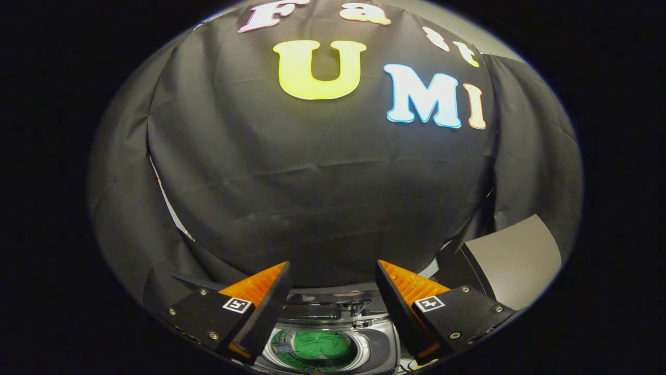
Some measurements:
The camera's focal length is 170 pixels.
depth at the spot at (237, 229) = 22.8 in
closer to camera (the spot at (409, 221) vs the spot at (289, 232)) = the spot at (289, 232)
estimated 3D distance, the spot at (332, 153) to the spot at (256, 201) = 13.5 in
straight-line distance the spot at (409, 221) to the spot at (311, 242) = 19.2 in
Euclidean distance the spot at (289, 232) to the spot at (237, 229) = 8.6 in
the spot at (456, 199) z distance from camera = 30.8 in
